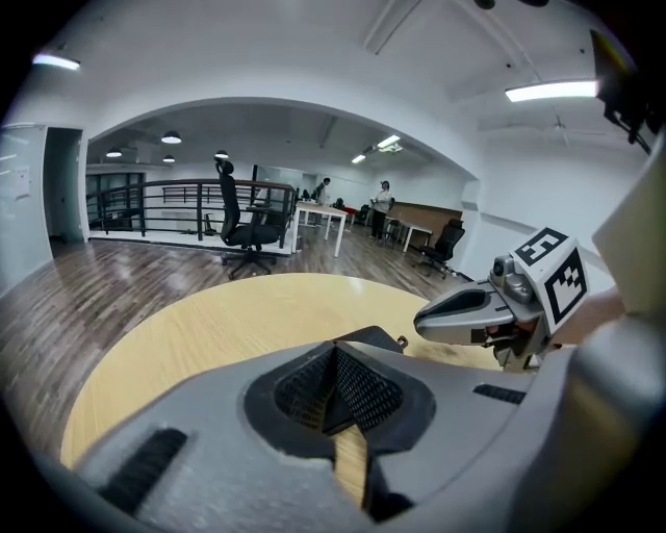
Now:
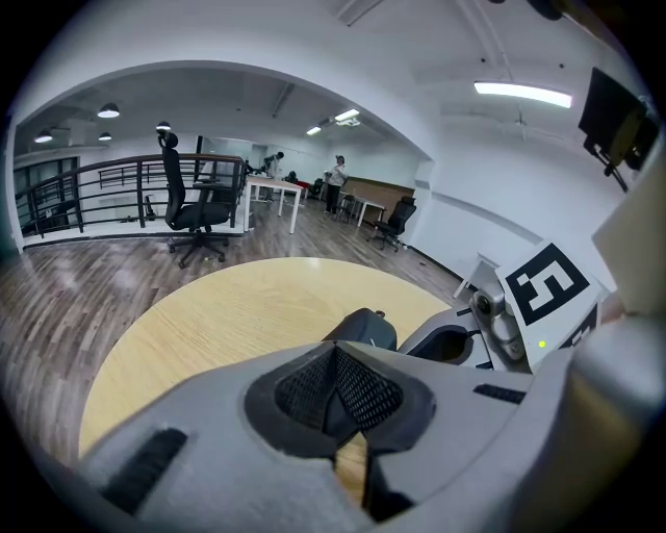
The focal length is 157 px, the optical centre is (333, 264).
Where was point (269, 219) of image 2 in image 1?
[315, 242]
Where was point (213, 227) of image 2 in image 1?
[263, 246]
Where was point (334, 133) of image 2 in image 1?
[378, 160]
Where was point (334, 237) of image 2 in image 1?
[378, 262]
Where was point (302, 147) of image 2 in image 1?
[349, 175]
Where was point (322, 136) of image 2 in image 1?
[367, 164]
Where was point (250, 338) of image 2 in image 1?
[258, 335]
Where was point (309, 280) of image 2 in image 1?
[330, 295]
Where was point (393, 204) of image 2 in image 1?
[441, 228]
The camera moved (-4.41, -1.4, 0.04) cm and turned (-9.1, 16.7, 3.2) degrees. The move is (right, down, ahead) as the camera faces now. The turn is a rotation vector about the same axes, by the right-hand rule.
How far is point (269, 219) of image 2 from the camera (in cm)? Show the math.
Match in image 1: (315, 242)
Lens distortion: small
Corrected for the turn = (315, 242) rotated by (9.1, -16.7, -3.2) degrees = (262, 215)
Disparity in x = 262 − 269 = -7 px, too small to triangulate
Depth ≈ 282.2 cm
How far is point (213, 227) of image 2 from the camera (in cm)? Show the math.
Match in image 1: (263, 246)
Lens distortion: too large to triangulate
Depth ≈ 172.8 cm
